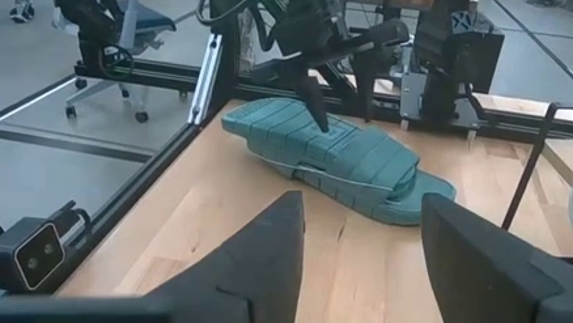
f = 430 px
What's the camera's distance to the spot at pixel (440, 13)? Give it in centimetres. The spot at pixel (440, 13) sits about 59 centimetres away.
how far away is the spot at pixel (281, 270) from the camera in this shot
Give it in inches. Roughly 3 inches from the viewpoint.
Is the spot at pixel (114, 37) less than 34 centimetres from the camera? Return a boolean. False
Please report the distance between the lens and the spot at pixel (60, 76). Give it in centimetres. It's 275 centimetres away.
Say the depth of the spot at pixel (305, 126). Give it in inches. The spot at pixel (305, 126) sits about 21 inches away.
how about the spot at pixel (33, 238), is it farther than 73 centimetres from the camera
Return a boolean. False
